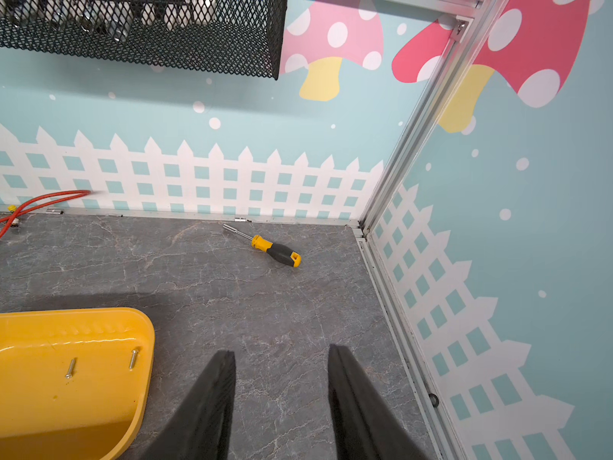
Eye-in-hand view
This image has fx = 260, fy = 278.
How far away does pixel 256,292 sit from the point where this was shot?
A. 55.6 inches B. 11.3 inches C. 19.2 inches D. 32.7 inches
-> C
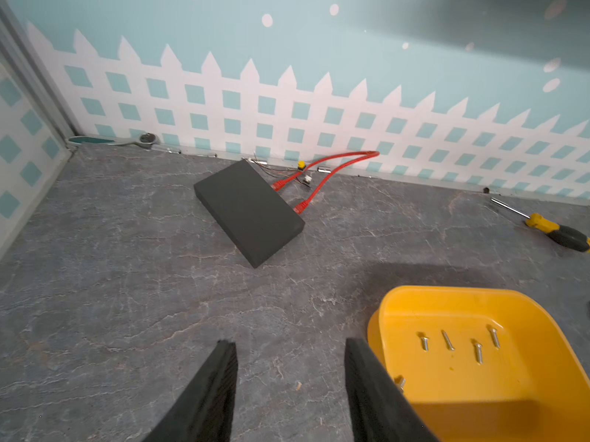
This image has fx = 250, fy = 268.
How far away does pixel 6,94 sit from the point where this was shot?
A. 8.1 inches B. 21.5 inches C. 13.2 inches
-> C
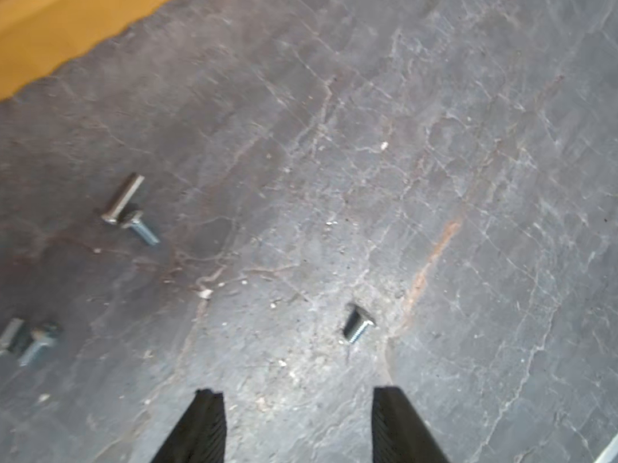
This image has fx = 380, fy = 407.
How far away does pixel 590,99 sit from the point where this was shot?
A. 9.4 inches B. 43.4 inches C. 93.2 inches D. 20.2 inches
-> A
